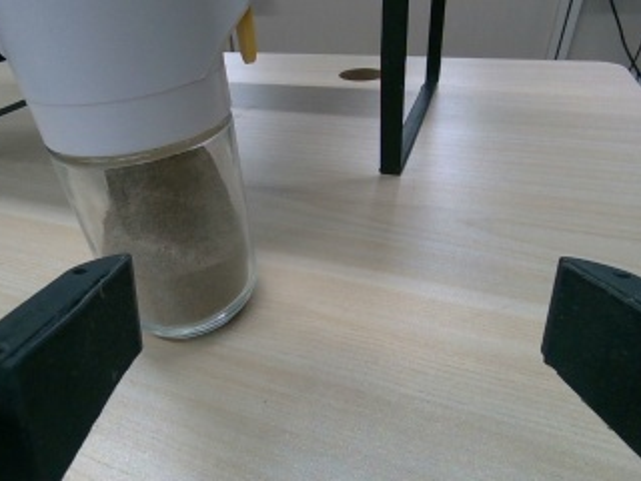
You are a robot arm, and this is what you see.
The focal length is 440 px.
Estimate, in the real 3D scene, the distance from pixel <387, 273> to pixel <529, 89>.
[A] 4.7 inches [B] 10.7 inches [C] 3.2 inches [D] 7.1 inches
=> [B]
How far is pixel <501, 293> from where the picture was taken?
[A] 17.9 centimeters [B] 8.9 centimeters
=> [A]
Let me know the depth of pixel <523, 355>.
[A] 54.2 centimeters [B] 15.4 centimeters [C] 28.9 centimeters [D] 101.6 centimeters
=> [B]
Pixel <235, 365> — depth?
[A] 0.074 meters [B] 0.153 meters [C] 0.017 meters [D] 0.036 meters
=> [B]
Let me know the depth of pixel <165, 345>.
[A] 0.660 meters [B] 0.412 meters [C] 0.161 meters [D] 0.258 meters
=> [C]
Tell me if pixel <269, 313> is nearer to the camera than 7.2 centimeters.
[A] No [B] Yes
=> [A]
